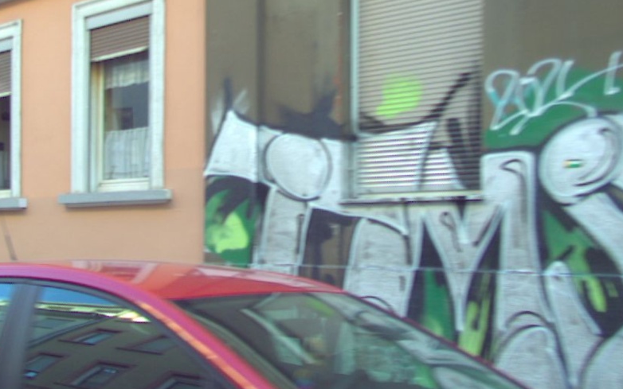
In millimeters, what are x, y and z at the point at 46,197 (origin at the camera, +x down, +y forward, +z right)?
(30, 8342, -2886)

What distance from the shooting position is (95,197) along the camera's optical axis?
7809mm

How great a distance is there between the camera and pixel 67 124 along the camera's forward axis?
8.20 meters

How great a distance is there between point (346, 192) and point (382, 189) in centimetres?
28

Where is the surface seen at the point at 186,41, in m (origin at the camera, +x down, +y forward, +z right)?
(-1.39, 7.38, -1.17)

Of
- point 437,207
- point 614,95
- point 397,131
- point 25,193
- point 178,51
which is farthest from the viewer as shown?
point 25,193

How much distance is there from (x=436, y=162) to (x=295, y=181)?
115 centimetres

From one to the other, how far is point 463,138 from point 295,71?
1509mm

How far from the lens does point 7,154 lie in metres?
9.84

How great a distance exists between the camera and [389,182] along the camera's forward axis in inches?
257

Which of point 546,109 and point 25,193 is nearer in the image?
point 546,109

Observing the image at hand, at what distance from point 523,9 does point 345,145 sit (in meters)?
1.59

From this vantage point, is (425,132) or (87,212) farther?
(87,212)

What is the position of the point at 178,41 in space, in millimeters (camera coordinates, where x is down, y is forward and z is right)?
(-1403, 7450, -1258)

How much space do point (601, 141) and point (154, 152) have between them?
3870 mm

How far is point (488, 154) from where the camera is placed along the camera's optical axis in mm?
6064

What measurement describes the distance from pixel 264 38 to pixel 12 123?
348 cm

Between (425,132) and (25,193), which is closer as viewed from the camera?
(425,132)

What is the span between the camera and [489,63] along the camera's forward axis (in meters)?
5.94

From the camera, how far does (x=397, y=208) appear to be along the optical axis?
6247 mm

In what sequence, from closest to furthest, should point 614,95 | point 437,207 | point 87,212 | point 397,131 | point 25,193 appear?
point 614,95 < point 437,207 < point 397,131 < point 87,212 < point 25,193

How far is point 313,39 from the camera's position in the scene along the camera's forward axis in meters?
6.67

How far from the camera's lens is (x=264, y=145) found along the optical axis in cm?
688
